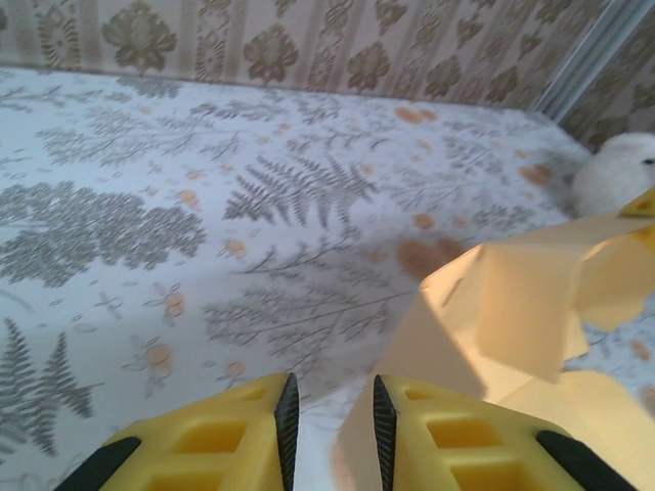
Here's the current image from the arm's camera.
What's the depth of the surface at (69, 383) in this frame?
19.5 cm, roughly.
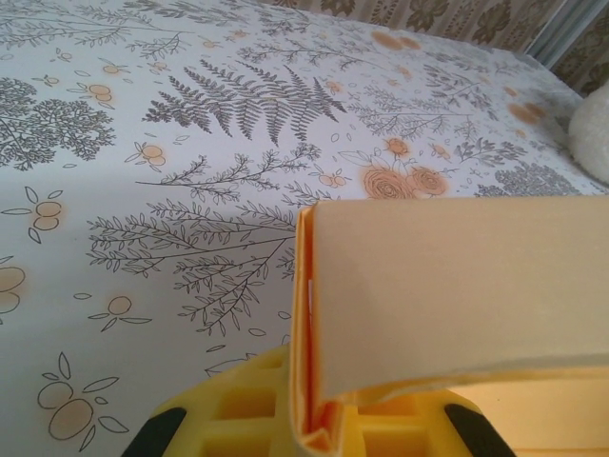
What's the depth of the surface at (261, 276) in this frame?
18.0 cm, roughly.
